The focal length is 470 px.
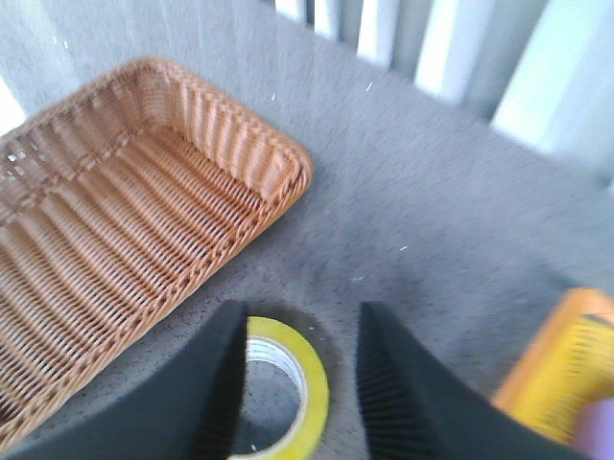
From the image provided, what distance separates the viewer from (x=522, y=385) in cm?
29.3

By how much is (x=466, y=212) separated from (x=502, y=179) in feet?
0.180

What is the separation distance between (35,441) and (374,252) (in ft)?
0.980

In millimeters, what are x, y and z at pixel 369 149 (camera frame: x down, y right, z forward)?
(-73, 69, 492)

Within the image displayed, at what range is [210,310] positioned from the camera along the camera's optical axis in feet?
1.286

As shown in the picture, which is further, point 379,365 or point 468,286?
point 468,286

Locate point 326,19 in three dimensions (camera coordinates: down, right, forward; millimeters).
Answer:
(-246, 28, 585)

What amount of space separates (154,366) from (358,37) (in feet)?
1.428

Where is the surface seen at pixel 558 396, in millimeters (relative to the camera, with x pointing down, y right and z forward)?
(123, 177, 332)

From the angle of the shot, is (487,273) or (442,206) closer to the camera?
(487,273)

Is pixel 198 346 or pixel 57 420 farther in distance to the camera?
pixel 57 420

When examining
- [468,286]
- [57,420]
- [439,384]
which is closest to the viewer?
[439,384]

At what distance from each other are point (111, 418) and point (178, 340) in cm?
32.9

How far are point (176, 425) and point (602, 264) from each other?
437mm

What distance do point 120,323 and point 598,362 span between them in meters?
0.345

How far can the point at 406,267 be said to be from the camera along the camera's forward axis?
1.359 feet

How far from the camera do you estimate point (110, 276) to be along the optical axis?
394 millimetres

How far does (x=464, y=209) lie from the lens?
0.443 meters

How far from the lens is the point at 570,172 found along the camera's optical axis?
464 mm

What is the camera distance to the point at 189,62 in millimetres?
559

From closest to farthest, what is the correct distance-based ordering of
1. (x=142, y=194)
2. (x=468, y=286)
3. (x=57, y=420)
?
(x=57, y=420) → (x=468, y=286) → (x=142, y=194)

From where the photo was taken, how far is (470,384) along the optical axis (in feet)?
1.174

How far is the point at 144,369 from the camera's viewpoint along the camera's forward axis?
366 mm
